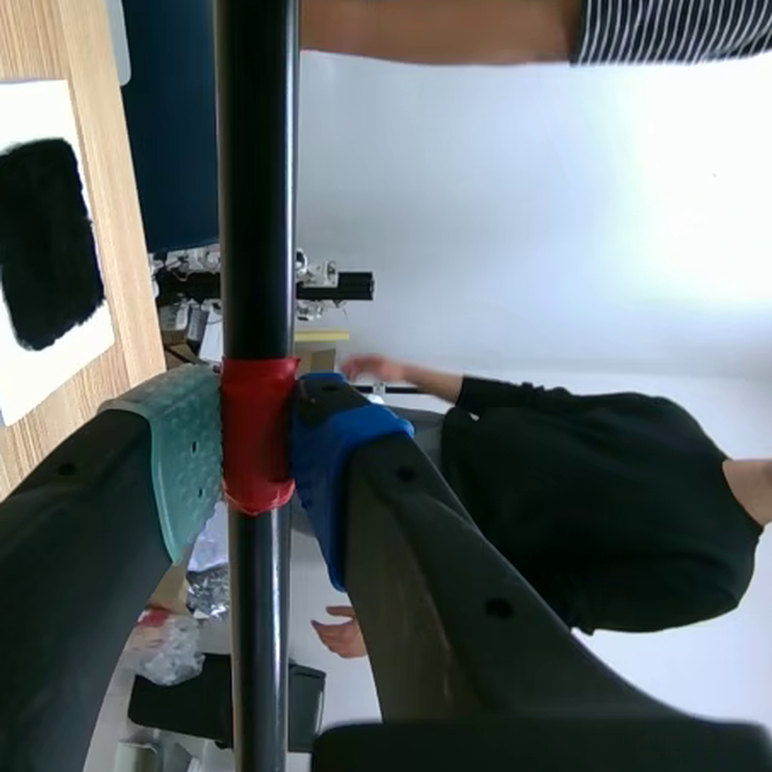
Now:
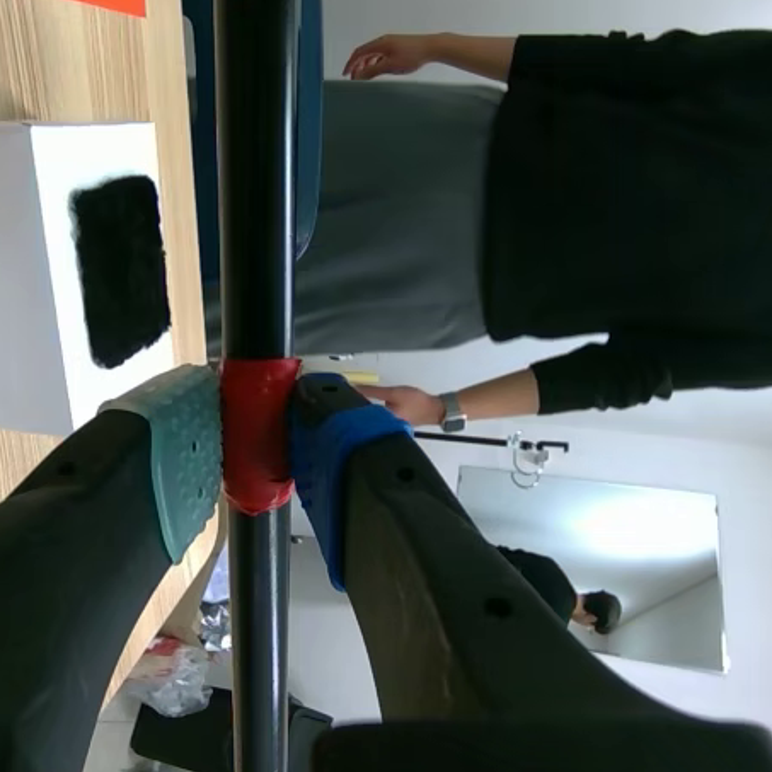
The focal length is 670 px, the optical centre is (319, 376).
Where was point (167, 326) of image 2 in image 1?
[102, 300]
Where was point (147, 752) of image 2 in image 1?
[145, 721]
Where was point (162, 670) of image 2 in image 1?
[153, 641]
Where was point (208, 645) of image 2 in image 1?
[197, 612]
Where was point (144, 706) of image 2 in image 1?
[138, 677]
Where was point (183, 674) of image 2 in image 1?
[174, 643]
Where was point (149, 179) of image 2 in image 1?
[65, 142]
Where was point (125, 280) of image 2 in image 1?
[47, 254]
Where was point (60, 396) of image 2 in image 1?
out of view
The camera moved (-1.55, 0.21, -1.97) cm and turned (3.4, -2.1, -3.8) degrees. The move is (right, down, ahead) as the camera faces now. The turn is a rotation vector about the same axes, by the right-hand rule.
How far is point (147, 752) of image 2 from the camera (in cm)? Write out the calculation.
In image 1: (145, 721)
Lens distortion: small
Corrected for the turn = (145, 721) rotated by (-3.4, 2.1, 3.8) degrees = (142, 757)
Parallax in x = 142 - 147 = -5 px, too small to triangulate
Depth by eye ≈ 222.8 cm
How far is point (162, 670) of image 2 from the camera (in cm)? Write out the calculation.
In image 1: (153, 641)
Lens distortion: small
Corrected for the turn = (153, 641) rotated by (-3.4, 2.1, 3.8) degrees = (156, 674)
Parallax in x = 156 - 162 = -6 px, too small to triangulate
Depth by eye ≈ 216.5 cm
